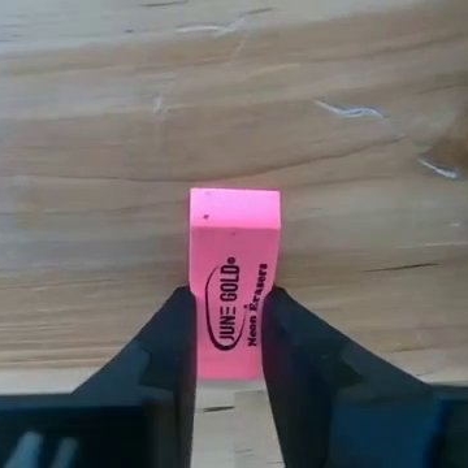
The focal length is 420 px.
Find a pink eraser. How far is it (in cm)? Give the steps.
Location: (233, 215)
Opposite edges: (190, 283), (272, 285)
Size in the image = sqrt((272 - 190)^2 + (285 - 283)^2) = 82 px
Physical size: about 1.9 cm
Depth = focal length * physical size / size in the image = 420 * 1.9 / 82 = 9.7 cm
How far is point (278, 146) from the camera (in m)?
0.093
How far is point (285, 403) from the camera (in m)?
0.081
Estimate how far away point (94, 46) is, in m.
0.085
